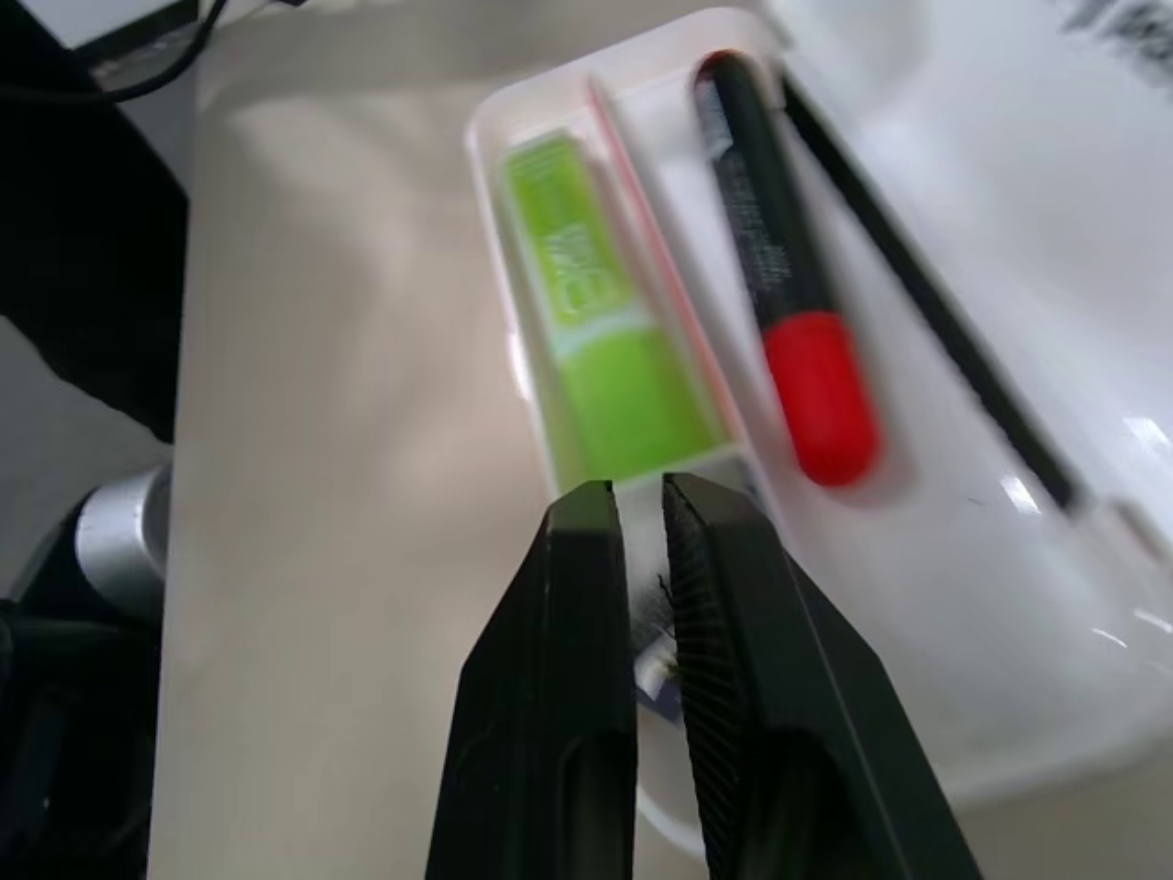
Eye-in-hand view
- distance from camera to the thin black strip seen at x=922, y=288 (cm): 14.1
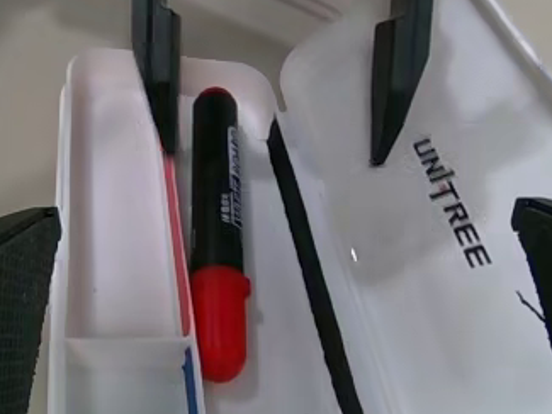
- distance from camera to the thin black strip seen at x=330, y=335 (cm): 22.1
